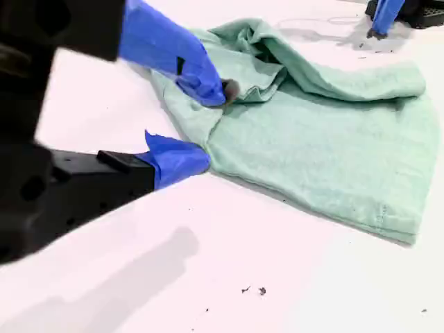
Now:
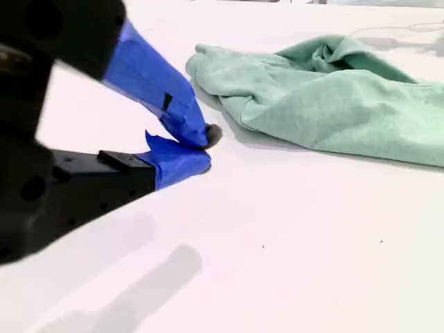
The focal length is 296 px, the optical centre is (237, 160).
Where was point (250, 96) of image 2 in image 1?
hidden
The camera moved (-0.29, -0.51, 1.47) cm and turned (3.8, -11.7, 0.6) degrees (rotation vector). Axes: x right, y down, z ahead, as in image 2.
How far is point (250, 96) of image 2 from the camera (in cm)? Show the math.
Match in image 1: hidden, so can't triangulate
Depth ≈ 16.5 cm
